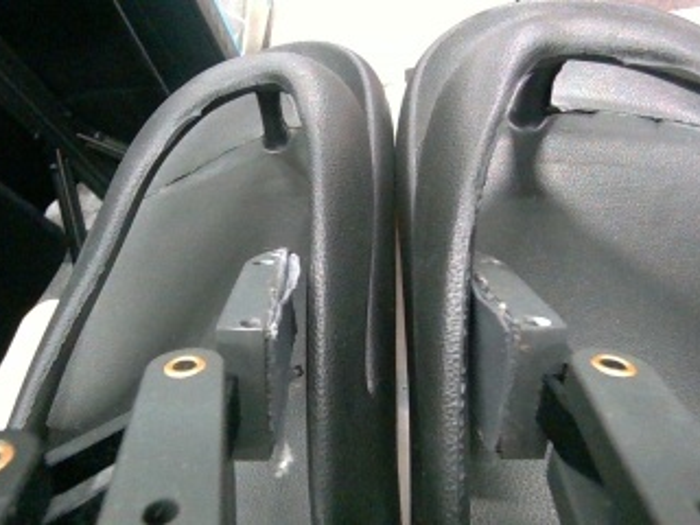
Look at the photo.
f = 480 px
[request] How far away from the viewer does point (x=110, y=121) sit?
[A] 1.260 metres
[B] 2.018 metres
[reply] A
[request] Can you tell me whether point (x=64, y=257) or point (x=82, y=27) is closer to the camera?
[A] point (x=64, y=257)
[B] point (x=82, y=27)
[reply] B
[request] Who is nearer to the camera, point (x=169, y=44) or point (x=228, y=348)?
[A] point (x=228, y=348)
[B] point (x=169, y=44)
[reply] A
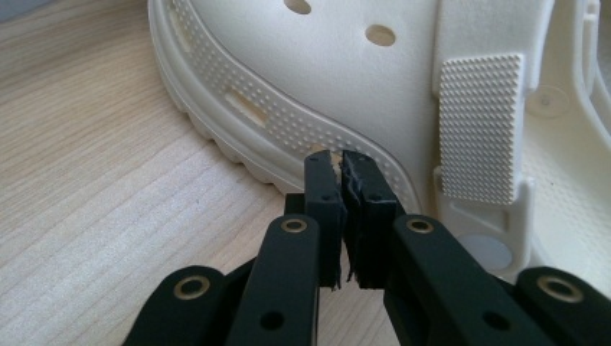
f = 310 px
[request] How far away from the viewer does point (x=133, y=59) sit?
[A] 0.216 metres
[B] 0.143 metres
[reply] B
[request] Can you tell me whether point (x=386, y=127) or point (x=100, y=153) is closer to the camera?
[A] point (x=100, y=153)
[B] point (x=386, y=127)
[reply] B
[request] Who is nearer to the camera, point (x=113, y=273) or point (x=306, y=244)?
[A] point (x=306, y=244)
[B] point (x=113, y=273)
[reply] A
